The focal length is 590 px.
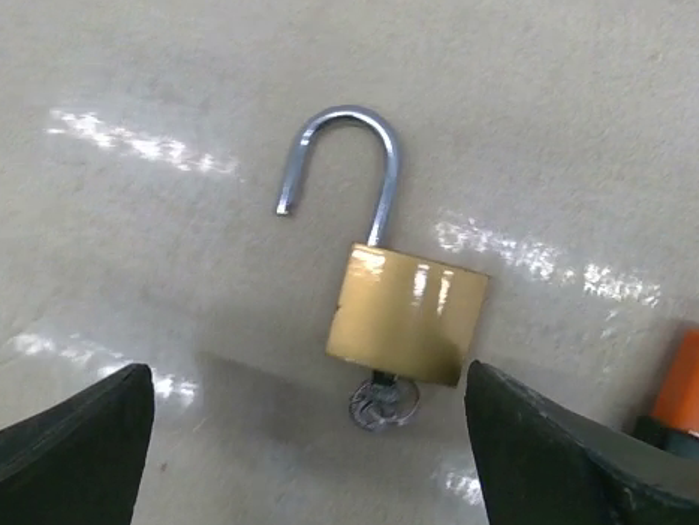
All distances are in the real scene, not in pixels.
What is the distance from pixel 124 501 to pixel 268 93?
10.8 centimetres

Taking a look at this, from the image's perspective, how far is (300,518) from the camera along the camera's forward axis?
170 millimetres

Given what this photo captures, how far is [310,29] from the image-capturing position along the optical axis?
0.524ft

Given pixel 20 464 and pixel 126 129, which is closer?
pixel 20 464

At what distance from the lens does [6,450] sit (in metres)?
0.08

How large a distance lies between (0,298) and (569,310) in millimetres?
164

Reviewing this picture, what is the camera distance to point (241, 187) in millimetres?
163

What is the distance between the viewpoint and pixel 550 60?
0.16 m

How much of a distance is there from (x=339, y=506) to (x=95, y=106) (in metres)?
0.13

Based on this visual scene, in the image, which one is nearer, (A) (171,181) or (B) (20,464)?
(B) (20,464)

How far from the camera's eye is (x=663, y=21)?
157 millimetres

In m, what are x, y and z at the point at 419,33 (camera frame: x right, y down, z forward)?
(0.018, -0.059, 0.159)

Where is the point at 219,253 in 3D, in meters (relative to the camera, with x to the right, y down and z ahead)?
(-0.037, -0.002, 0.165)

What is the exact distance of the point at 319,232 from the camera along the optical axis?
0.537 feet

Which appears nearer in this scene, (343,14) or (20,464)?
(20,464)

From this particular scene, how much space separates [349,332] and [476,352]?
0.125ft

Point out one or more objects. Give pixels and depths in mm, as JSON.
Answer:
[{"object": "brass padlock", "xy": [406, 311], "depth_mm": 152}]

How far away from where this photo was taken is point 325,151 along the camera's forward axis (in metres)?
0.16
